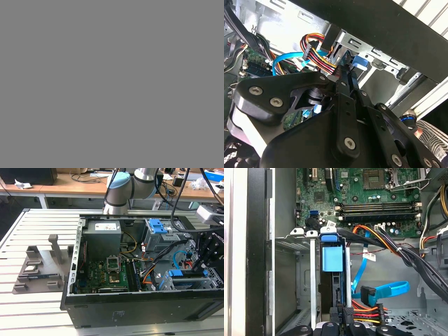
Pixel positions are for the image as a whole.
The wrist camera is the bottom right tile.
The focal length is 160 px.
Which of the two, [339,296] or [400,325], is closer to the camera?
[339,296]

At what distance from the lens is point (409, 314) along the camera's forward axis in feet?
0.981

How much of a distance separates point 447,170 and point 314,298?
280mm

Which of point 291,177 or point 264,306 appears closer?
point 264,306

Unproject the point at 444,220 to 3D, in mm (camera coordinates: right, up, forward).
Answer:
(210, 60, 309)

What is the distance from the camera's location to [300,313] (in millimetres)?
262

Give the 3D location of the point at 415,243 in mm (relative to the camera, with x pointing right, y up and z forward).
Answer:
(153, 18, 309)

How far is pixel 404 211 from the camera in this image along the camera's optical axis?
30.4 cm

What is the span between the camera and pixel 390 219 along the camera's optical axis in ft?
0.986

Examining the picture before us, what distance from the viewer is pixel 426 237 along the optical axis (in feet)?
1.014

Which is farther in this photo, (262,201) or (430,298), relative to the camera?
(430,298)

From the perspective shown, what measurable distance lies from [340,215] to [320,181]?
3.55 inches

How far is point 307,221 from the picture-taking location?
0.268 meters

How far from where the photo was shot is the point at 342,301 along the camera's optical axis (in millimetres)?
169

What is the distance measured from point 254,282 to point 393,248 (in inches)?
7.81

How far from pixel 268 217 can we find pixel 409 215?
239mm

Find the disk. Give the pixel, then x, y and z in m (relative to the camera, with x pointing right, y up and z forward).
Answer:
(337, 276), at (0.002, -0.026, 0.167)

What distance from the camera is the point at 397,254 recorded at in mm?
251
